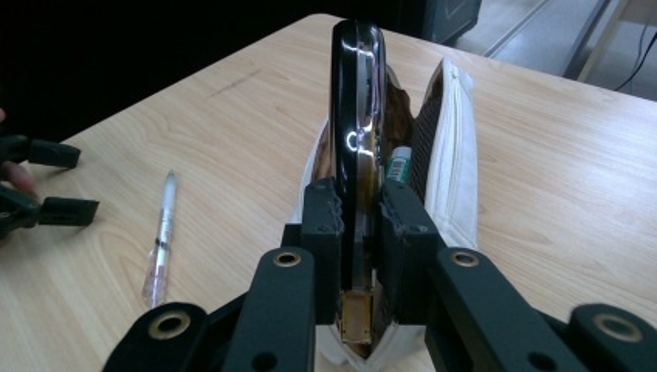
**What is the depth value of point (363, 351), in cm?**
Approx. 17.5 centimetres

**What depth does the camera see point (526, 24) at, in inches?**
Approx. 74.9 inches

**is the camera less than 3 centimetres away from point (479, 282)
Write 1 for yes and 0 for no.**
0

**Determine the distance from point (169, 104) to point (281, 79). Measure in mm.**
Approx. 147 millimetres

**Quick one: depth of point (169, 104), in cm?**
Approx. 43.0 centimetres

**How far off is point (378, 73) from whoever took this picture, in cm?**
Approx. 9.4 centimetres

